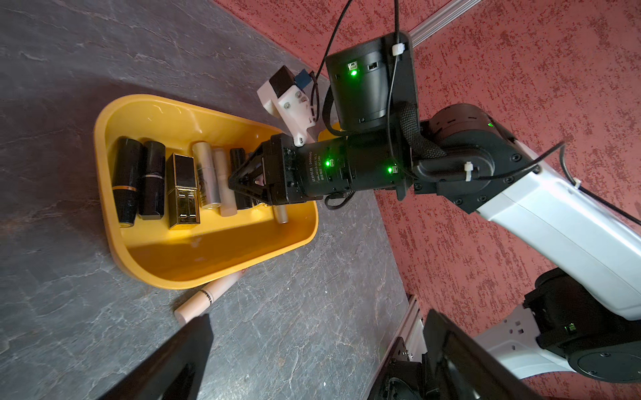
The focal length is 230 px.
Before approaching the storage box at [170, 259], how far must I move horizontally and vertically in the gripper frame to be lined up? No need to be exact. Left by 0.15 meters, then down by 0.07 meters
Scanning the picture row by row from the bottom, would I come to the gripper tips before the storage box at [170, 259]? Yes
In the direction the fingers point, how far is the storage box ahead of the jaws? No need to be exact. 0.12 meters
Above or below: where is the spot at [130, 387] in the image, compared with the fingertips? Below
